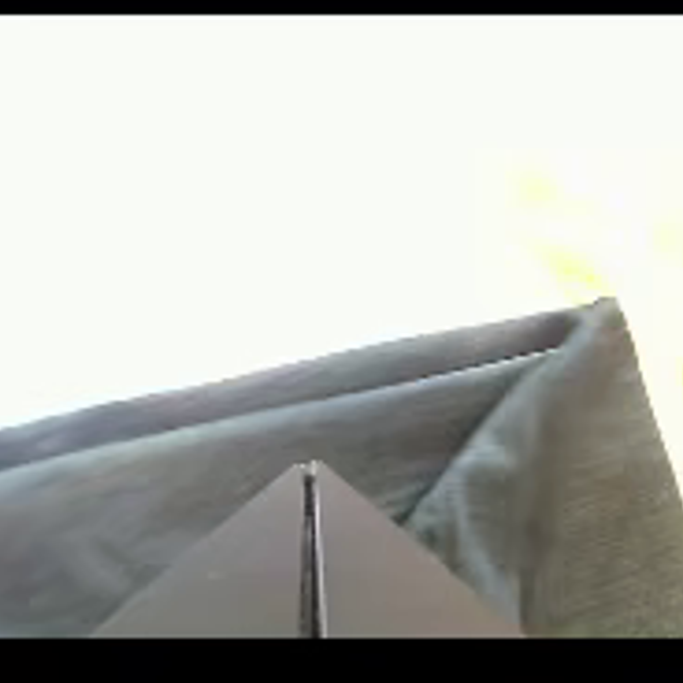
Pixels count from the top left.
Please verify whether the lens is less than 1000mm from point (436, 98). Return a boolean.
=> true
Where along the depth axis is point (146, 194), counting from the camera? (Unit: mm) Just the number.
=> 478
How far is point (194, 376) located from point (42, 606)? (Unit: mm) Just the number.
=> 137
